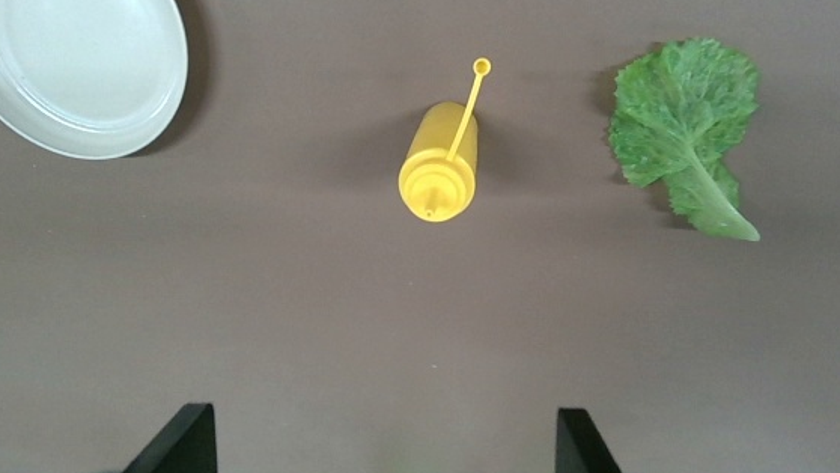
**Question:** An instruction says 'move ___ from the lettuce leaf to reach the yellow squeeze bottle seen at (437, 175)' in the camera's view. Which word would make it wrong, right or left?
**Answer:** Right.

**Question:** If you ran np.flipud on the photo, which side would the lettuce leaf appear on, left or right?
**Answer:** Right.

